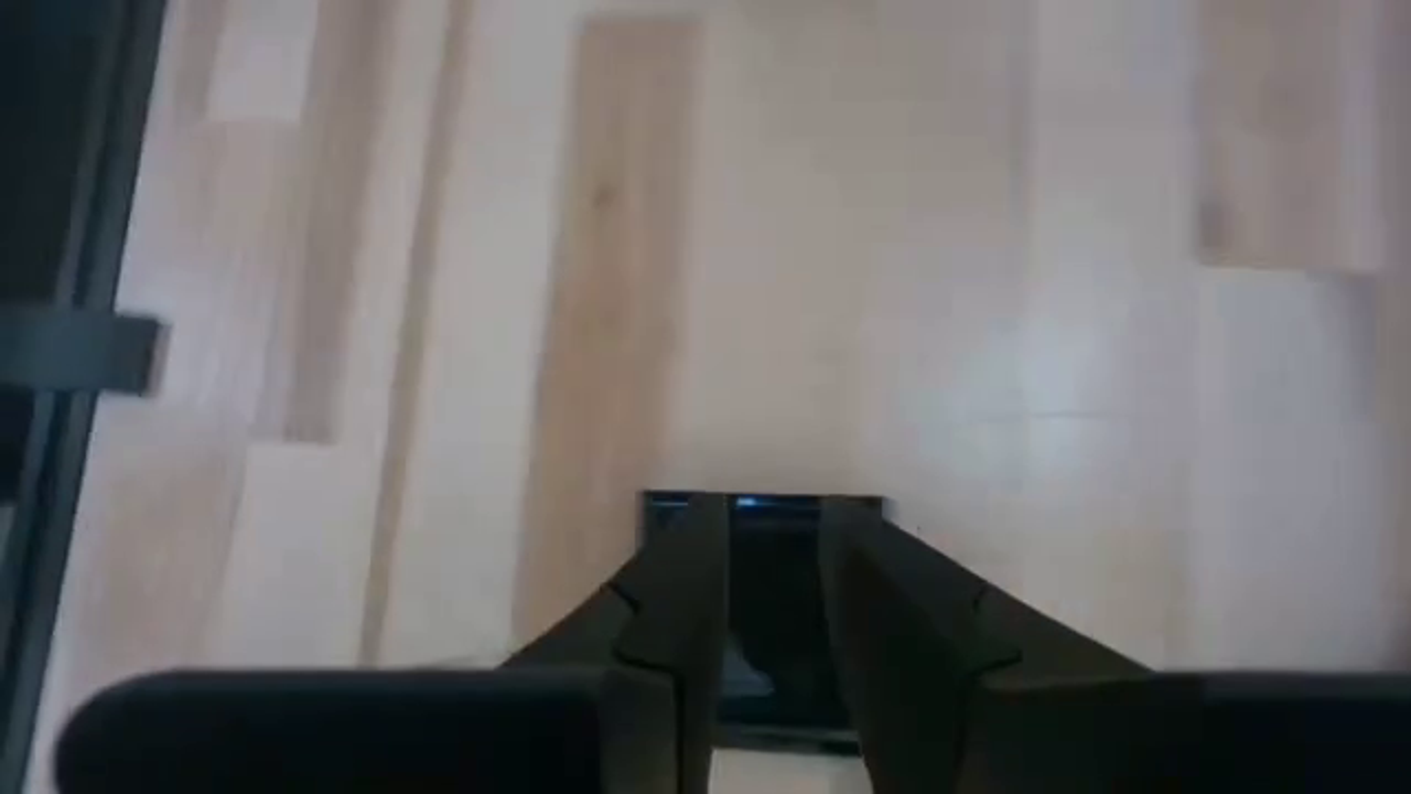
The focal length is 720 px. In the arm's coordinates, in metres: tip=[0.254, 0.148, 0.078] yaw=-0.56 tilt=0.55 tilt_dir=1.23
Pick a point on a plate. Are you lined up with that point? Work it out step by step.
Plate: at (761, 526)
Spot straight below the gripper: (788, 529)
Offset right in the image ≈ -0.006 m
Offset up in the image ≈ 0.001 m
Image right, in the arm's axes = (cos(yaw), sin(yaw)) = (cos(-0.56), sin(-0.56)) = (0.847, -0.531)
Image up, in the arm's axes = (-sin(yaw), cos(yaw)) = (0.531, 0.847)
Move = offset right × image right + offset up × image up = -0.006 × (0.847, -0.531) + 0.001 × (0.531, 0.847) = (-0.005, 0.004) m
New position = tip + move = (0.254, 0.148) + (-0.005, 0.004) = (0.249, 0.152) m
Distance to move = √((-0.005)² + 0.004²) = 0.006 m
Lined up (within 0.02 m)? 0.006 < 0.02, so yes
